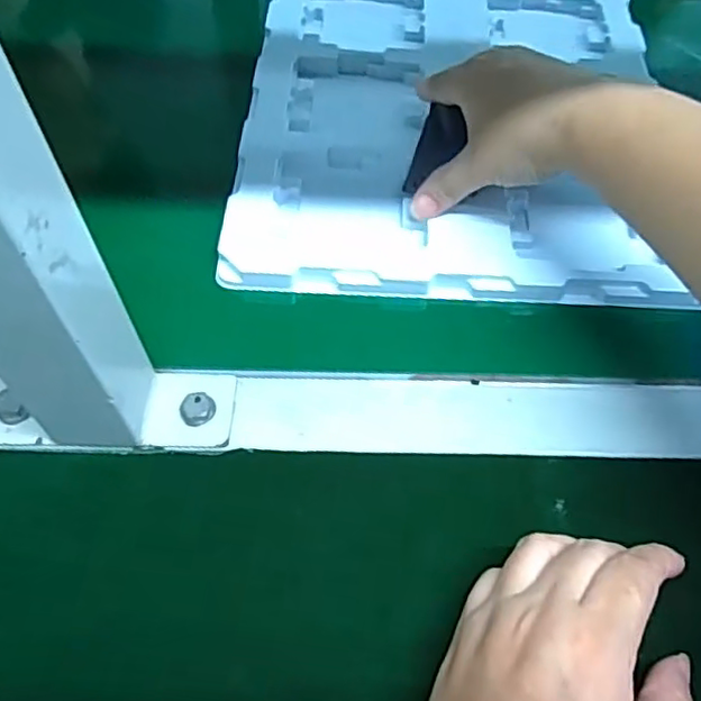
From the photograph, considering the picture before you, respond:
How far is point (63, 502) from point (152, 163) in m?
1.056

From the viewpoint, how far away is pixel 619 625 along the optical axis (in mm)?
211

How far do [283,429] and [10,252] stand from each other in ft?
0.491

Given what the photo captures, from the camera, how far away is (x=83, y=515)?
1.009 feet

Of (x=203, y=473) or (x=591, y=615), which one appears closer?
(x=591, y=615)

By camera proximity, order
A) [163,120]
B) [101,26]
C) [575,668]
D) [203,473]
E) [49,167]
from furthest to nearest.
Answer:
[163,120], [101,26], [203,473], [49,167], [575,668]

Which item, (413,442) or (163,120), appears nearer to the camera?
(413,442)

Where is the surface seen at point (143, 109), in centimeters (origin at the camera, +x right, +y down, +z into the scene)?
(-34.6, -40.7, 120.4)

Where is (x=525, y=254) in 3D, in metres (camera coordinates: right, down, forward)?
(0.101, -0.054, 0.380)

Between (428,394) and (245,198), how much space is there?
0.160 metres

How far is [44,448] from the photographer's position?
1.046 feet

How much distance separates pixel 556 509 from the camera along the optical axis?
0.297 m

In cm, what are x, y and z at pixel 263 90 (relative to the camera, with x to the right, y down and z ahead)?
(-5.5, -17.1, 46.4)

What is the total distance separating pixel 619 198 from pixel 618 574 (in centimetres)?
15.6

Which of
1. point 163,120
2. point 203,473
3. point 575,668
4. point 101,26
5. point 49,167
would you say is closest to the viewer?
point 575,668

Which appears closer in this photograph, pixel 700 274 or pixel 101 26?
pixel 700 274

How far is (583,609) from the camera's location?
216 mm

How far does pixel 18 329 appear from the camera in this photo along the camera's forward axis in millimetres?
246

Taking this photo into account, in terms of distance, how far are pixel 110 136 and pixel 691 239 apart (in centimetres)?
113.3

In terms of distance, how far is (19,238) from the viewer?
0.700ft

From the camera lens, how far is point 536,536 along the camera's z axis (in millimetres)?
259

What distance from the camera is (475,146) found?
352 mm

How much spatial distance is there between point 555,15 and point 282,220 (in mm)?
307
